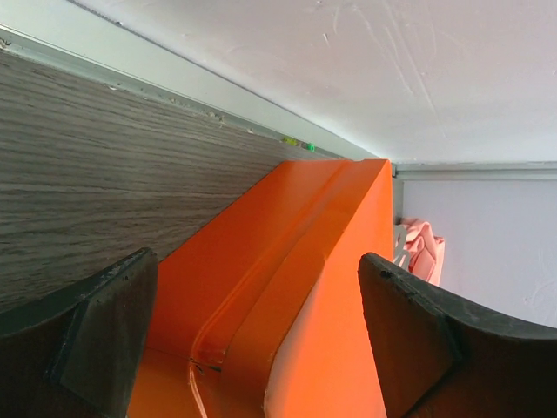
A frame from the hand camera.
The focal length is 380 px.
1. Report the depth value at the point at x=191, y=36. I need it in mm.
The camera is separated from the point at x=191, y=36 by 185 mm.
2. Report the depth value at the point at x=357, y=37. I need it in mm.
The camera is separated from the point at x=357, y=37 by 188 mm.
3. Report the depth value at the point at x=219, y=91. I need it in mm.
The camera is separated from the point at x=219, y=91 by 240 mm.
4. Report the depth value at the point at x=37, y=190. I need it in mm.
The camera is separated from the point at x=37, y=190 by 124 mm.
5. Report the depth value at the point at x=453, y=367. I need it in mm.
The camera is separated from the point at x=453, y=367 by 74 mm.
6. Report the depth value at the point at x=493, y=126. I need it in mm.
The camera is separated from the point at x=493, y=126 by 385 mm.
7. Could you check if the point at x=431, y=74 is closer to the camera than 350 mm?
Yep.
